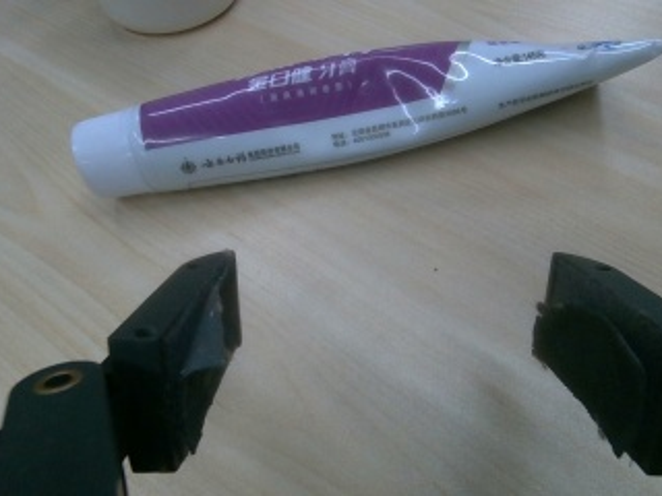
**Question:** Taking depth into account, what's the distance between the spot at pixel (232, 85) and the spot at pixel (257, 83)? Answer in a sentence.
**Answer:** The segment joining the spot at pixel (232, 85) and the spot at pixel (257, 83) has a length of 0.008 m.

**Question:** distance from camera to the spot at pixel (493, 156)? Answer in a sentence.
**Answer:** Along the camera's viewing axis, the spot at pixel (493, 156) is 0.161 m out.

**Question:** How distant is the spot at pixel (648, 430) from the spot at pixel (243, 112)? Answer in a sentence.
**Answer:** The real-world distance between the spot at pixel (243, 112) and the spot at pixel (648, 430) is approximately 0.132 m.

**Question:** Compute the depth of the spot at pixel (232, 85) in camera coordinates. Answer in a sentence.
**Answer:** Seen from the camera, the spot at pixel (232, 85) lies at a depth of 0.149 m.

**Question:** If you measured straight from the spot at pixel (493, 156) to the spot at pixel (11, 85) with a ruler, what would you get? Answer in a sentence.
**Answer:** Measured in 3D, the distance from the spot at pixel (493, 156) to the spot at pixel (11, 85) is 0.214 m.

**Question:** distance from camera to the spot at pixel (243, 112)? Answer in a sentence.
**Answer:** From the lens, the spot at pixel (243, 112) is about 0.146 m away.

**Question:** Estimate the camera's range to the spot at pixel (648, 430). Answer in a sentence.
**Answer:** Along the camera's viewing axis, the spot at pixel (648, 430) is 0.064 m out.

